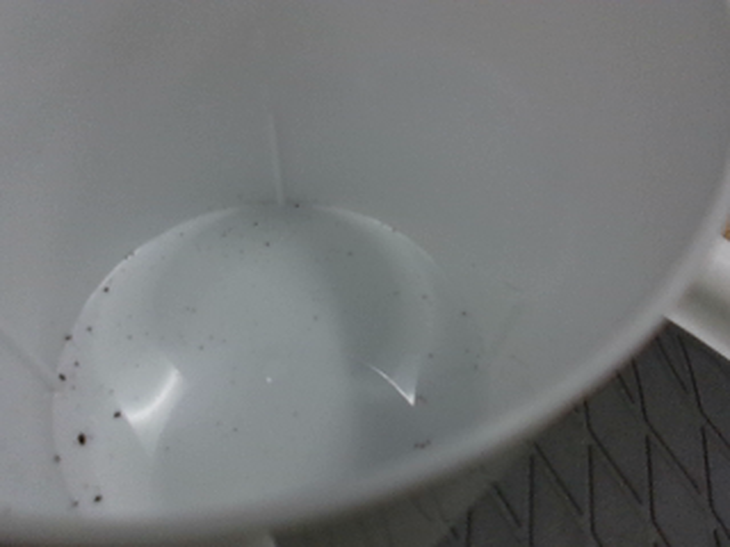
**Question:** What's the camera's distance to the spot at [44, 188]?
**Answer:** The spot at [44, 188] sits 0.090 meters from the camera.

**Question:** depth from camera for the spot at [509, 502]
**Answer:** From the lens, the spot at [509, 502] is about 0.110 meters away.

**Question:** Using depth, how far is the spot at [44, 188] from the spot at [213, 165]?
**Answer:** The actual distance between the spot at [44, 188] and the spot at [213, 165] is close to 0.026 meters.

